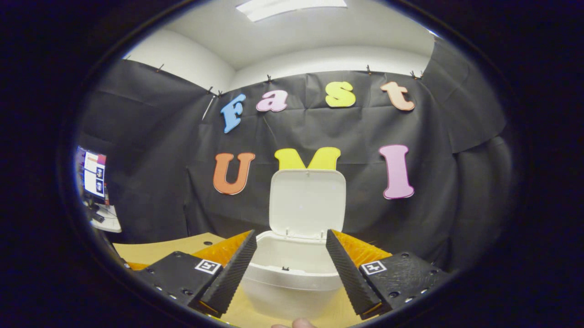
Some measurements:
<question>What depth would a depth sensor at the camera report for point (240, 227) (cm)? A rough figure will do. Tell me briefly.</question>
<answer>Measured from the camera, point (240, 227) is 77 centimetres away.</answer>
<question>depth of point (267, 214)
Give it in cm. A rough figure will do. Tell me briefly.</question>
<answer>The distance from the camera to point (267, 214) is 75 centimetres.</answer>
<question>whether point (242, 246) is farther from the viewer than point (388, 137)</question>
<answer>Nope.</answer>
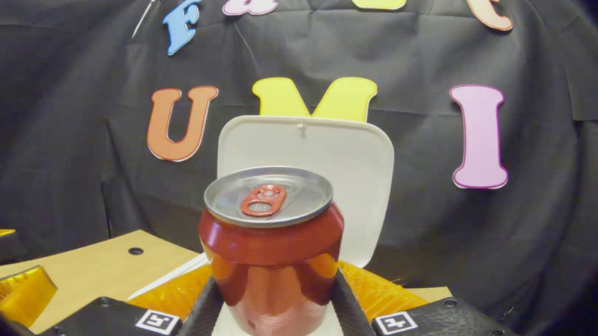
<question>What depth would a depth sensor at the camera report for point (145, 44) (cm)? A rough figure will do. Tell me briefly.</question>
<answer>Measured from the camera, point (145, 44) is 79 centimetres away.</answer>
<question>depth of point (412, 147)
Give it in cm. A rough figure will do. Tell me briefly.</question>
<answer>The distance from the camera to point (412, 147) is 54 centimetres.</answer>
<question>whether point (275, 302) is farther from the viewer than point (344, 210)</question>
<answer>Nope.</answer>
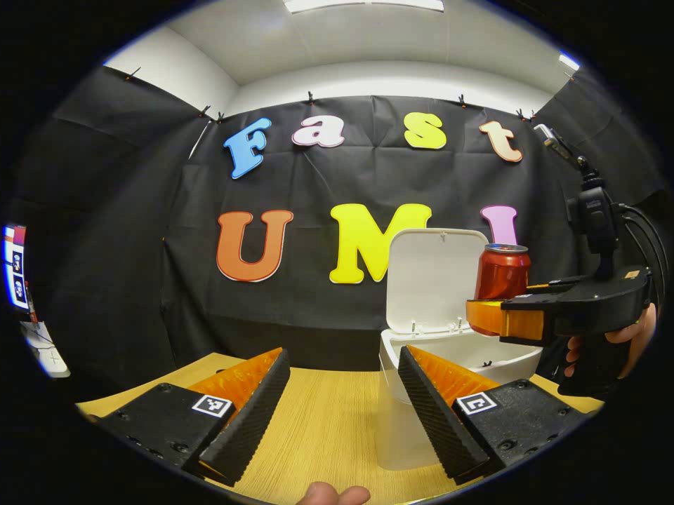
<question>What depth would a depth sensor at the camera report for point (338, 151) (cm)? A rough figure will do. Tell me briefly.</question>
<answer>Measured from the camera, point (338, 151) is 76 centimetres away.</answer>
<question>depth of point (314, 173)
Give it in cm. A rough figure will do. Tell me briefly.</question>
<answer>The distance from the camera to point (314, 173) is 76 centimetres.</answer>
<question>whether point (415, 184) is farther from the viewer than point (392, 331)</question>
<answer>Yep.</answer>
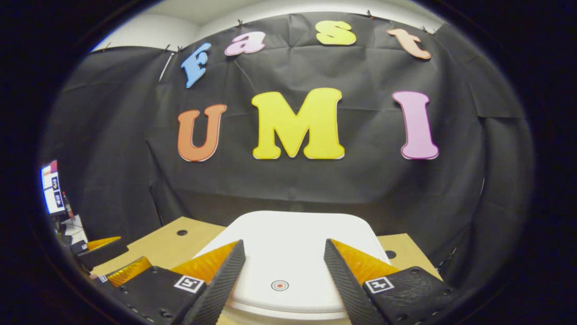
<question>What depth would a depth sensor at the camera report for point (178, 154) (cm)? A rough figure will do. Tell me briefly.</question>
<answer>Measured from the camera, point (178, 154) is 74 centimetres away.</answer>
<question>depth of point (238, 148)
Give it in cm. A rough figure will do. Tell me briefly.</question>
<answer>The distance from the camera to point (238, 148) is 68 centimetres.</answer>
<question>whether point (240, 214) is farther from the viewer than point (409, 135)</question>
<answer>Yep.</answer>
